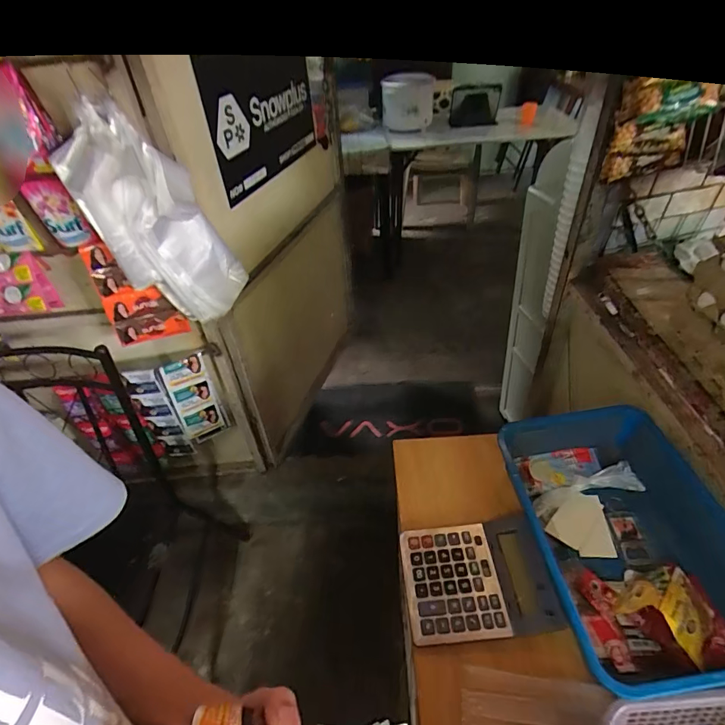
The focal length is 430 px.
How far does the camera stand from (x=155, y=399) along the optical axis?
3.291 ft

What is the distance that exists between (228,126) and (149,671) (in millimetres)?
907

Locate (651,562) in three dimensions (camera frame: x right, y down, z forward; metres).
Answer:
(0.396, 0.274, 0.588)

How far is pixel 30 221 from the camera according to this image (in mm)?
749

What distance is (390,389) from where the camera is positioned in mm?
1811

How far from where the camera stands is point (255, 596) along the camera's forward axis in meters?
1.301

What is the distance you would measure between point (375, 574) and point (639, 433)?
0.909 metres

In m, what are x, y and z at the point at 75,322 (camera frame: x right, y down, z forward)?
(-0.620, -0.087, 0.929)

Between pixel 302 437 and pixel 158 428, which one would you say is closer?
pixel 158 428

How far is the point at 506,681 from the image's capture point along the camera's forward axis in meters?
0.496

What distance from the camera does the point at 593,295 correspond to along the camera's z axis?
922 mm

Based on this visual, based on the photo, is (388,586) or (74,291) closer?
(74,291)

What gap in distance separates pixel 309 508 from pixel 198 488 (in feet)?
1.111

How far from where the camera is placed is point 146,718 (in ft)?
1.063

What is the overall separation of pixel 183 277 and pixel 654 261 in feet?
3.066

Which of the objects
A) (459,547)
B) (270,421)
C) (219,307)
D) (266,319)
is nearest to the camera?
(459,547)

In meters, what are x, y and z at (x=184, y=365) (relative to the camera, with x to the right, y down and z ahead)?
(-0.403, 0.006, 0.974)

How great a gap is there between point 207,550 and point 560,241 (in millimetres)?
1360

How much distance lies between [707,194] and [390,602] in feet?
4.253

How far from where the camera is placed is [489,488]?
26.77 inches

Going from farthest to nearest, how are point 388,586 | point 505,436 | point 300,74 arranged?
1. point 388,586
2. point 300,74
3. point 505,436

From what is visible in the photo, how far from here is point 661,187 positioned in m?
0.879

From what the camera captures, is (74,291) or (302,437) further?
(302,437)
